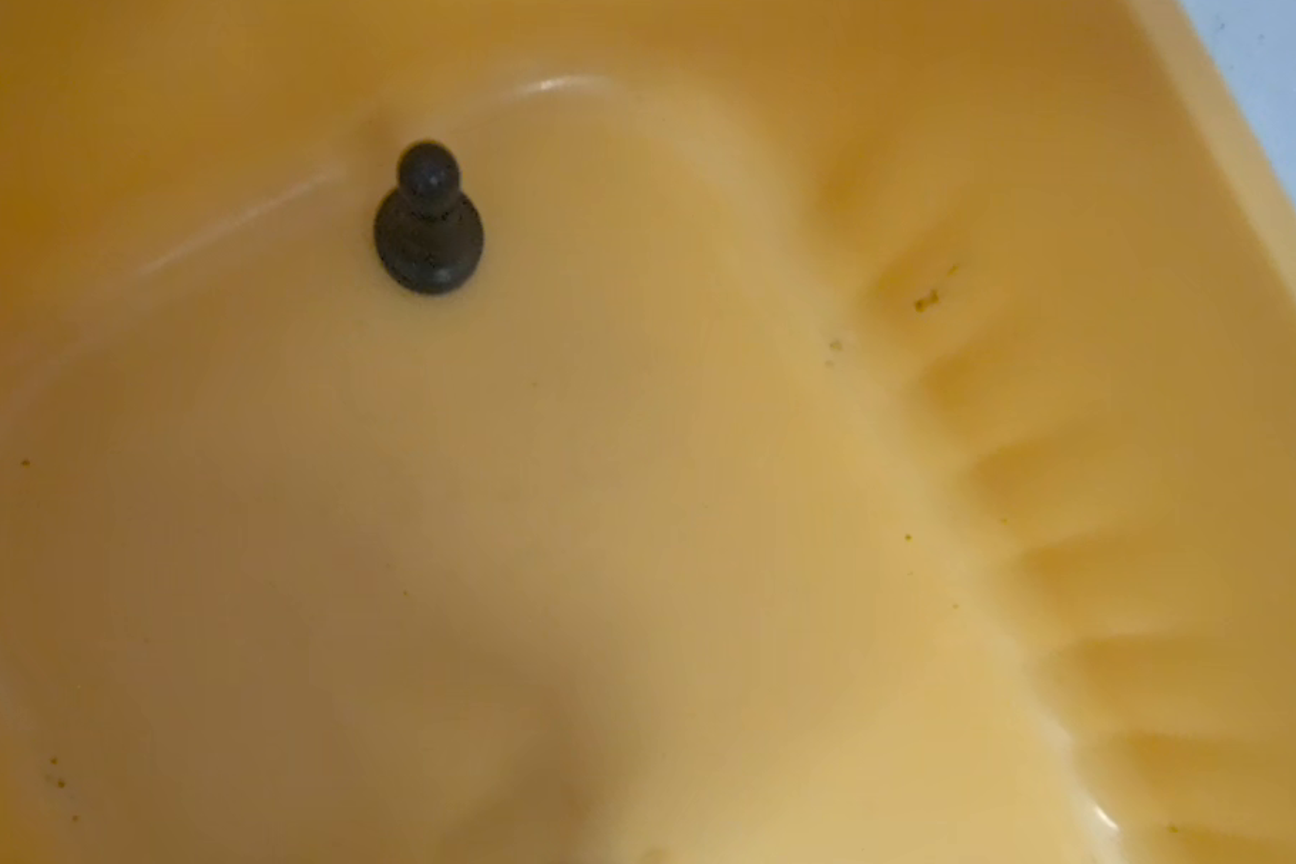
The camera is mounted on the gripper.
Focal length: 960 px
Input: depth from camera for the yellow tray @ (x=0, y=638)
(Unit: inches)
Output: Roughly 5.0 inches
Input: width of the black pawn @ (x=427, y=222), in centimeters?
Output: Roughly 1.5 centimeters
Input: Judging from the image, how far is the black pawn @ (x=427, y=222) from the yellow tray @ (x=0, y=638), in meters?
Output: Roughly 0.078 meters
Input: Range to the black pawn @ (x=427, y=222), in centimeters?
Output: Roughly 13.6 centimeters
